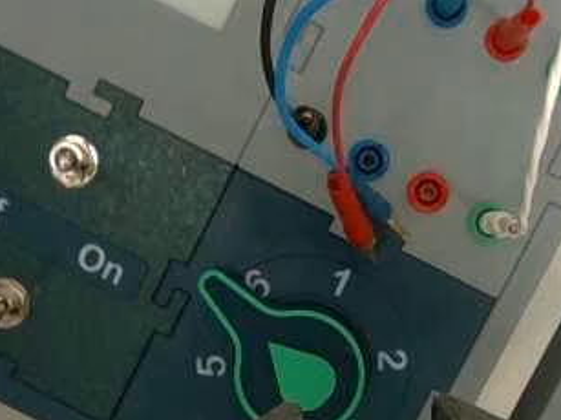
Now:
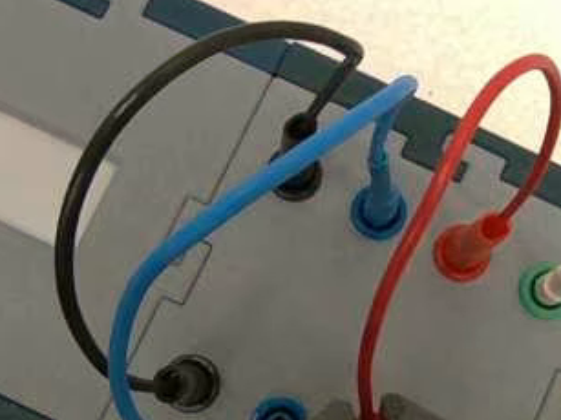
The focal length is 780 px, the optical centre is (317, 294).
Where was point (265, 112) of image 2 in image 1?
out of view
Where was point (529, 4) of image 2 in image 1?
out of view
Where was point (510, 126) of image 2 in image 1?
out of view
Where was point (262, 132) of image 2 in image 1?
out of view
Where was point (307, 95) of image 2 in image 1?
out of view
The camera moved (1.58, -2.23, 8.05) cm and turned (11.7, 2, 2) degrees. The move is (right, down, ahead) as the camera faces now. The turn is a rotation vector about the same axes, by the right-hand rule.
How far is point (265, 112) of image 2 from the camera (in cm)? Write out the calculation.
In image 1: out of view, so can't triangulate
Depth: about 19.3 cm
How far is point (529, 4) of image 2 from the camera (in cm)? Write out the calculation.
In image 1: out of view, so can't triangulate
Depth: about 29.2 cm
